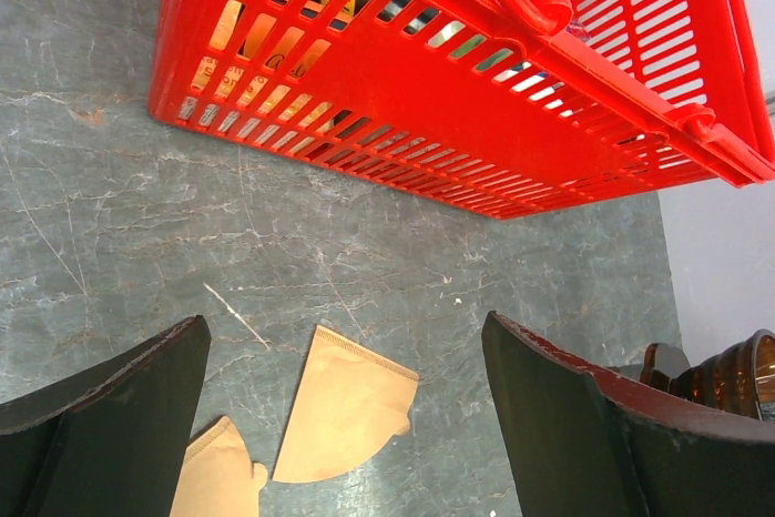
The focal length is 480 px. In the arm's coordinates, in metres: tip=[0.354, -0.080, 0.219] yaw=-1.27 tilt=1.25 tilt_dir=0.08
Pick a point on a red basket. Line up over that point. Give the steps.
Red basket: at (446, 99)
Spot straight below the gripper: (177, 374)
Offset right in the picture ~ 0.100 m
Offset up in the picture ~ 0.154 m
Picture right, in the arm's axes = (cos(yaw), sin(yaw)) = (cos(-1.27), sin(-1.27)) = (0.296, -0.955)
Picture up, in the arm's axes = (-sin(yaw), cos(yaw)) = (0.955, 0.296)
Move = offset right * picture right + offset up * picture up = 0.100 * (0.296, -0.955) + 0.154 * (0.955, 0.296) = (0.177, -0.050) m
Target = tip + move = (0.354, -0.080) + (0.177, -0.050) = (0.531, -0.130) m
Length of the move = sqrt(0.177**2 + (-0.050)**2) = 0.184 m
Lined up before the move (within 0.02 m)? 0.184 >= 0.02, so no
